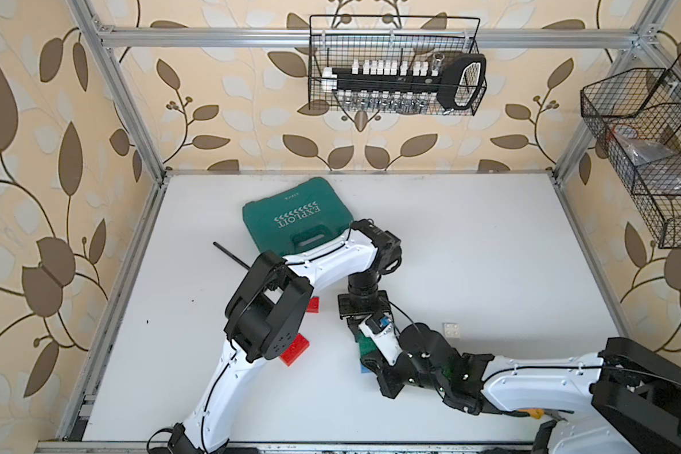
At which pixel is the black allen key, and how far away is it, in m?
(225, 251), 1.060 m
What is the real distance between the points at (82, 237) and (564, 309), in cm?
108.5
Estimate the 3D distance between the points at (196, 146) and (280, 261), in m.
0.728
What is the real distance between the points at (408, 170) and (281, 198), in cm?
39.8
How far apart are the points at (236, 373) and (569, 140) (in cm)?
106.7
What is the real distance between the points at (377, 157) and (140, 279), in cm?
70.8
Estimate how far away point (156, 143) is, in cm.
119.8
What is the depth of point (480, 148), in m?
1.196
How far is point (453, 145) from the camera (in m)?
1.191
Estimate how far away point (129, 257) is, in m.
1.112
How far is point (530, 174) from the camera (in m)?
1.223
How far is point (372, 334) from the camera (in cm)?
76.1
